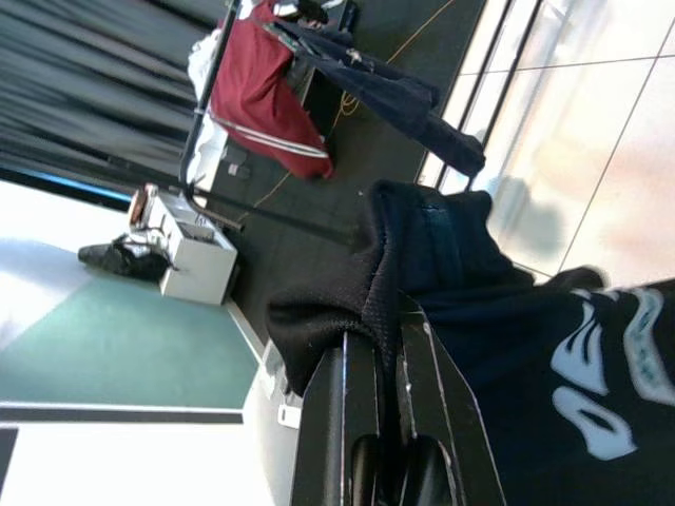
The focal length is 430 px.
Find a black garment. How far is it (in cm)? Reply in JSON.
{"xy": [402, 99], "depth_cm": 76.5}
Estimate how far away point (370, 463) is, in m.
0.06
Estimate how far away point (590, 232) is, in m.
0.95
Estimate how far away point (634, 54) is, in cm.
97.2
